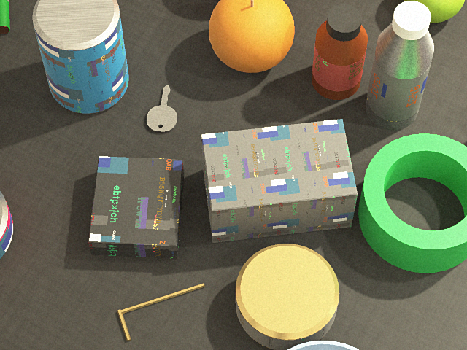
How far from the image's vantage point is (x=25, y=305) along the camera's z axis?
992 millimetres

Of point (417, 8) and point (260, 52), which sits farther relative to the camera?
point (260, 52)

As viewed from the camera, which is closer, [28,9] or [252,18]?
[252,18]

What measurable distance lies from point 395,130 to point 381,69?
8.8 cm

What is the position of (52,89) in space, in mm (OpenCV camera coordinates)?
(-163, -78, 1067)

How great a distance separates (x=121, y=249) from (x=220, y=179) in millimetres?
106

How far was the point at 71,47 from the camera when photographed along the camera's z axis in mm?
987

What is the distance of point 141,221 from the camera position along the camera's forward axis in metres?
0.999

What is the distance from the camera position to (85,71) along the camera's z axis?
3.336 feet

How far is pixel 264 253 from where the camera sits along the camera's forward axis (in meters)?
0.976

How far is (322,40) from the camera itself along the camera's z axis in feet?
3.382

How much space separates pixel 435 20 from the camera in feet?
3.631

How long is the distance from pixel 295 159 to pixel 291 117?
0.100 metres

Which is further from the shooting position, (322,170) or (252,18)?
(252,18)

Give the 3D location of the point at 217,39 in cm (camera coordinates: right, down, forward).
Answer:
(-1.4, -12.2, 105.9)

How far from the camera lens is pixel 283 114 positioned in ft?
3.546

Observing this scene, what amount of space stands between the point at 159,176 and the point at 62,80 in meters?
0.121
